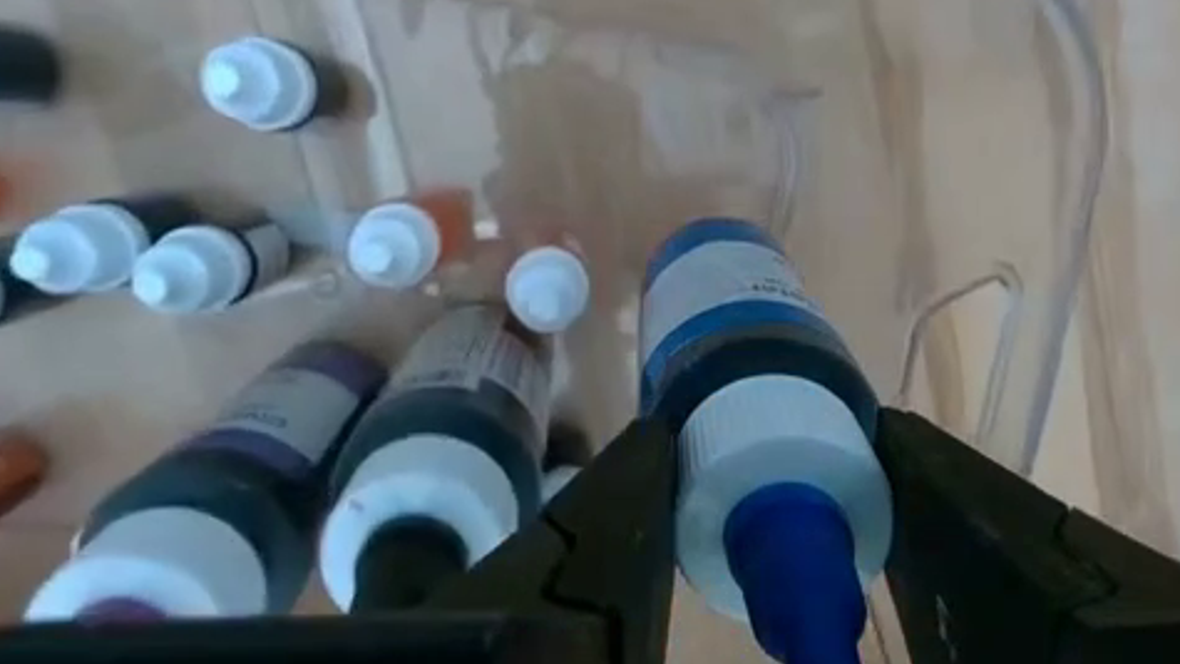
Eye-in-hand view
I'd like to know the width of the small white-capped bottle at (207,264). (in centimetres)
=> roughly 1.8 centimetres
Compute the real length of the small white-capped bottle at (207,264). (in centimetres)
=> roughly 3.1 centimetres
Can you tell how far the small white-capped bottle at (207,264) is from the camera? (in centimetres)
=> roughly 16.5 centimetres
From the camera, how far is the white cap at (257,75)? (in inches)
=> roughly 6.6 inches
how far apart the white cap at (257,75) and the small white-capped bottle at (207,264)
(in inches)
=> roughly 1.6 inches
